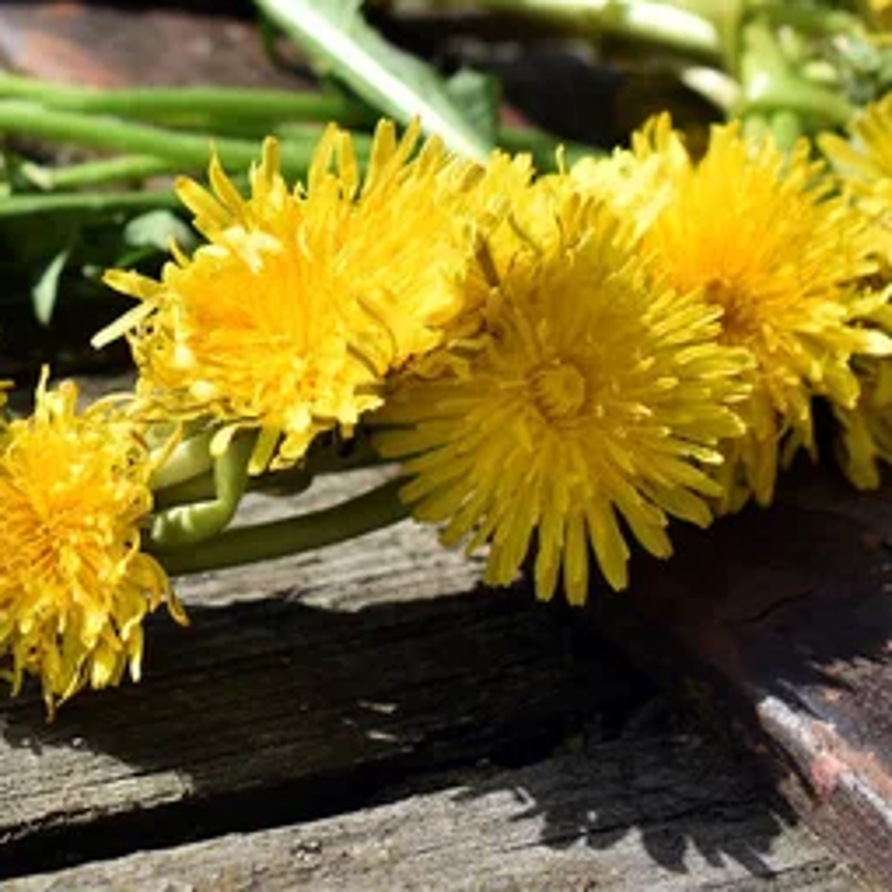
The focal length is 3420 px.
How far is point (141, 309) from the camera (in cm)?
34.2
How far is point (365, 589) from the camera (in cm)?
38.4
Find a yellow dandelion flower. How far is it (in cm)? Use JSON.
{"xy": [568, 404], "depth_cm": 34.6}
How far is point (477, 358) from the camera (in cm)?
34.8
